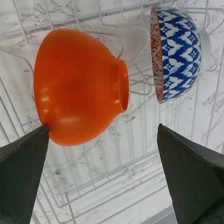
How far away is the red-orange bowl located at (78,85) from the hand's fingertips?
The gap is 39 millimeters.

How much more must the gripper move forward for its fingers to be level with the zigzag bowl located at (176,53)?
77 millimeters from the fingertips.

How far apart sideways are the gripper tips and the zigzag bowl located at (176,53), and in what direction?
70 millimeters to the right, approximately.

